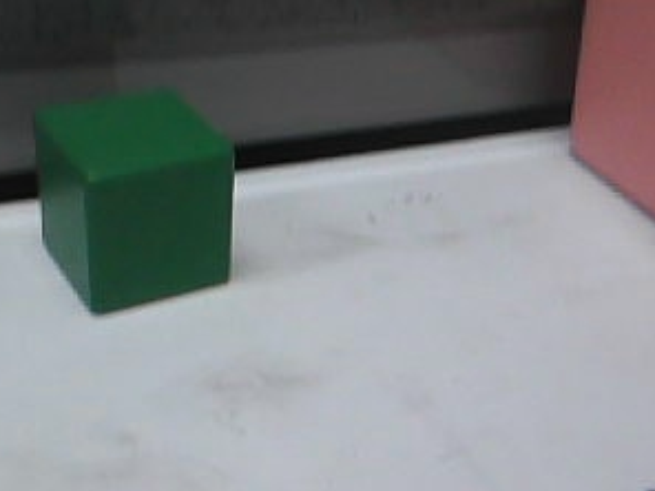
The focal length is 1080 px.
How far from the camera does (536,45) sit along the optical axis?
468mm

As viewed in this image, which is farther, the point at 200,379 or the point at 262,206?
the point at 262,206

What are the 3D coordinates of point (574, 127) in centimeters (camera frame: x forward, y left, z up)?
(46.0, -10.4, 4.9)

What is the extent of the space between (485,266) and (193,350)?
11.5cm

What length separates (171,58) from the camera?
0.398 m

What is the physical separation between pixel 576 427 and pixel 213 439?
0.106 m

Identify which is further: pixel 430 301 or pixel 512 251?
pixel 512 251

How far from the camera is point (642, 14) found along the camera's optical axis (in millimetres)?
406

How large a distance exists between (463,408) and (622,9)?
0.182 meters

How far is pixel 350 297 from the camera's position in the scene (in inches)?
14.36

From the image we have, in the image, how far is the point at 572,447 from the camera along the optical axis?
0.308 metres

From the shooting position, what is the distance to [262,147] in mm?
442

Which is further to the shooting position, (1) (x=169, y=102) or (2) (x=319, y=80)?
(2) (x=319, y=80)

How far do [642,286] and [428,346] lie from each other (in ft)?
0.296

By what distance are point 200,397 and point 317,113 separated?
0.166 metres

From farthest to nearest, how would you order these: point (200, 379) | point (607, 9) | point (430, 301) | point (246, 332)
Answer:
1. point (607, 9)
2. point (430, 301)
3. point (246, 332)
4. point (200, 379)

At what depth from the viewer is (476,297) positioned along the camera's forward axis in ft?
1.217

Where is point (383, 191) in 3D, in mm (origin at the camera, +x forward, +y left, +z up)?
(428, -22, 21)

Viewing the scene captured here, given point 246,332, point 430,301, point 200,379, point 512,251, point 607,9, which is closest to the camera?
point 200,379

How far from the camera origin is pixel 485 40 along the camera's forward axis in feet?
1.503

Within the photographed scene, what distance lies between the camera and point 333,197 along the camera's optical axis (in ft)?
1.377

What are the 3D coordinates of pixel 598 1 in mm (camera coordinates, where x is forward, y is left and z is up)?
(427, -105, 94)

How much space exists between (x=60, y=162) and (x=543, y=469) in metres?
0.170
